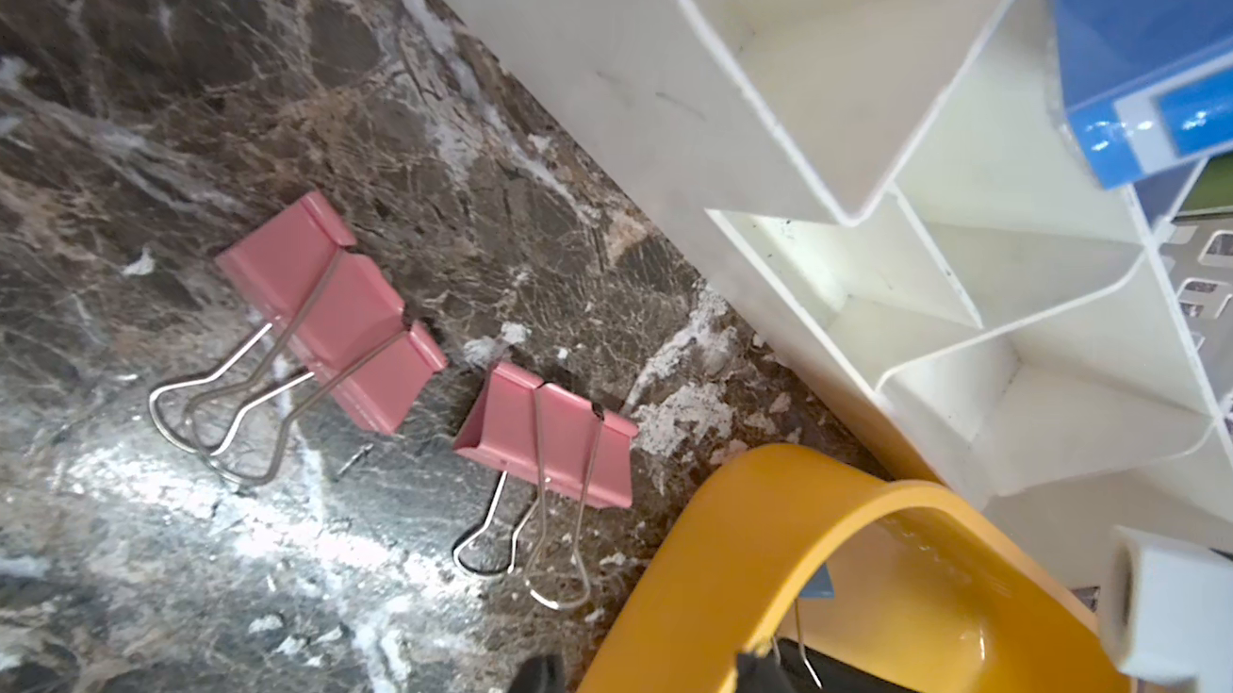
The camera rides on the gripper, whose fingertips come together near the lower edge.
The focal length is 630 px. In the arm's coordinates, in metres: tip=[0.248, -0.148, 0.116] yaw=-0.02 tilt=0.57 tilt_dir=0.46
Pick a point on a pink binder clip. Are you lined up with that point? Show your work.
Pink binder clip: at (321, 292)
Spot straight below the gripper: (487, 469)
Error right in the image ≈ -0.034 m
Error up in the image ≈ 0.046 m
Image right, in the arm's axes = (cos(yaw), sin(yaw)) = (cos(-0.02), sin(-0.02)) = (1.000, -0.020)
Image up, in the arm's axes = (-sin(yaw), cos(yaw)) = (0.020, 1.000)
Move = error right * image right + error up * image up = -0.034 * (1.000, -0.020) + 0.046 * (0.020, 1.000) = (-0.033, 0.047) m
New position = tip + move = (0.248, -0.148) + (-0.033, 0.047) = (0.215, -0.101) m
Distance to move = sqrt((-0.033)^2 + 0.047^2) = 0.057 m
Lined up (within 0.02 m)? 0.057 >= 0.02, so no
